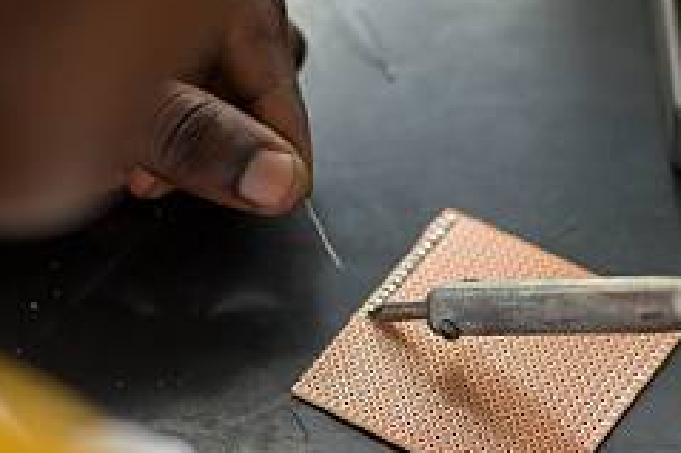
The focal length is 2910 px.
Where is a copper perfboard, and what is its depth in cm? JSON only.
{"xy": [482, 377], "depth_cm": 67.0}
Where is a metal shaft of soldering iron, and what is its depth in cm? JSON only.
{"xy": [602, 306], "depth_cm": 62.5}
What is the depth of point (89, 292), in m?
0.69
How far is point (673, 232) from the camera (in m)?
0.70
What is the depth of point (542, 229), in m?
0.70
